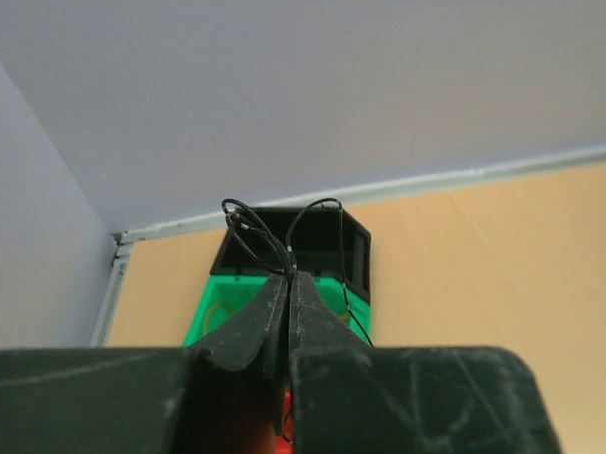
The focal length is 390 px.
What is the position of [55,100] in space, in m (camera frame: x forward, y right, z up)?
(0.500, -0.317, 0.162)

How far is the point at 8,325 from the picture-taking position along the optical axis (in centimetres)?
39.8

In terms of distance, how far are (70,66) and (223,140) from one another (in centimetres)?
20.4

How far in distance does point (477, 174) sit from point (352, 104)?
25.4 centimetres

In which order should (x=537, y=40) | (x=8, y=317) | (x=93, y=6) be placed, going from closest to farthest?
(x=8, y=317) → (x=93, y=6) → (x=537, y=40)

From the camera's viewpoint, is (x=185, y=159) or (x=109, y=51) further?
(x=185, y=159)

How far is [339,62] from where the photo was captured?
0.512m

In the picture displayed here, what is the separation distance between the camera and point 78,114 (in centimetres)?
51.6

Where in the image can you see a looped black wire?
(257, 244)

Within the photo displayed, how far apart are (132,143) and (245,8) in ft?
0.793

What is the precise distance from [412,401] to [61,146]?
62.8 centimetres

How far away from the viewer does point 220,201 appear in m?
0.642

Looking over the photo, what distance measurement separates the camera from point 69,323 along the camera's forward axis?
0.494m

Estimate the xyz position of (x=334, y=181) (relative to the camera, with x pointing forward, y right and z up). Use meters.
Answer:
(0.643, 0.053, 0.075)

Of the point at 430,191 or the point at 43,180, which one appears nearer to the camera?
the point at 43,180

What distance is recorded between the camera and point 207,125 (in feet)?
1.808

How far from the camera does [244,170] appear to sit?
609 mm

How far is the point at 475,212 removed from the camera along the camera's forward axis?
0.575m
